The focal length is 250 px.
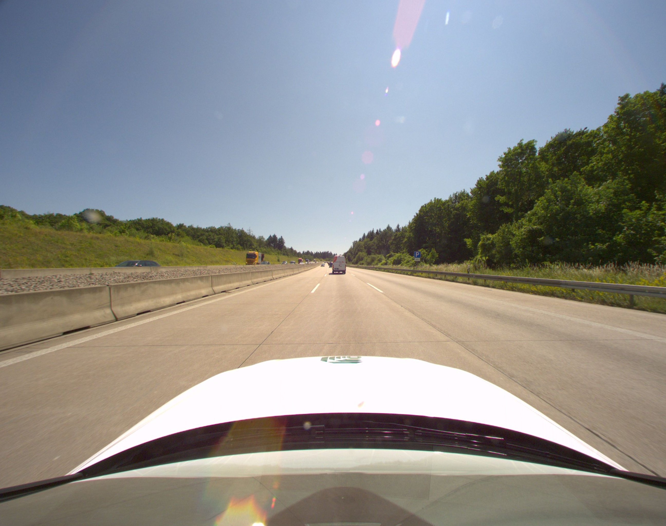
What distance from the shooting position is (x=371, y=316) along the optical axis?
7.16 m

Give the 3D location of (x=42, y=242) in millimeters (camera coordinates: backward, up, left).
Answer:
(-29530, 2257, 34958)

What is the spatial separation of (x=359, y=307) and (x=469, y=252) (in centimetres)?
5774

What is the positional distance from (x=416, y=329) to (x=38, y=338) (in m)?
8.03

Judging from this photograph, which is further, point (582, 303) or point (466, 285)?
point (466, 285)

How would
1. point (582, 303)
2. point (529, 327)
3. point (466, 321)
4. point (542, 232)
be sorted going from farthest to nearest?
point (542, 232)
point (582, 303)
point (466, 321)
point (529, 327)

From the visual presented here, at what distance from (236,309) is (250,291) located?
6269 mm

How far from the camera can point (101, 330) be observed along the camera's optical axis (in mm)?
5951

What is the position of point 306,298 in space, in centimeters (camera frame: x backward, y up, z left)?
(-1113, -163, 140)

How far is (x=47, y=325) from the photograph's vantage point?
5378 mm

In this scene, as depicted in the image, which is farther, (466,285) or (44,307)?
(466,285)

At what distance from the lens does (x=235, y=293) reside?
13.5m

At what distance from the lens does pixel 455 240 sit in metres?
59.1

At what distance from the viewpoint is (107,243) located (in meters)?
38.9

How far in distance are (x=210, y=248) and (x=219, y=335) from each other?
263ft

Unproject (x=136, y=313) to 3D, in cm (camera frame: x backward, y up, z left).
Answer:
(-774, -160, 626)

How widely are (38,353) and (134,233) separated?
9404cm

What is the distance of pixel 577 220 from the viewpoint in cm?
1810

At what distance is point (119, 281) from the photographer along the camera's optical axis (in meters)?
8.89

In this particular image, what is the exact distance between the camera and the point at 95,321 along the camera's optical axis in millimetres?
6418

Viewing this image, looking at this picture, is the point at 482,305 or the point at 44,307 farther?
the point at 482,305

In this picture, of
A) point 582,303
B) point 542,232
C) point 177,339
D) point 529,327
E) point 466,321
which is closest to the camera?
point 177,339

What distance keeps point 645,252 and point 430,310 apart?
18.2 meters
